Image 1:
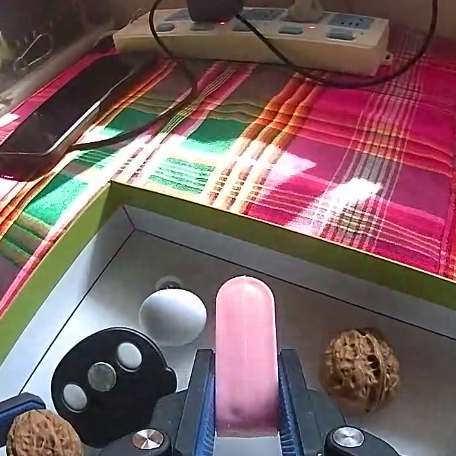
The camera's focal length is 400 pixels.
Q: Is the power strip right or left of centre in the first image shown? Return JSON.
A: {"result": "right"}
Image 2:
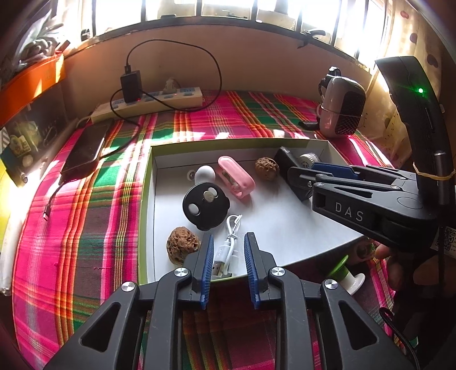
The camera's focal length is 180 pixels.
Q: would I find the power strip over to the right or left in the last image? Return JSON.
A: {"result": "left"}
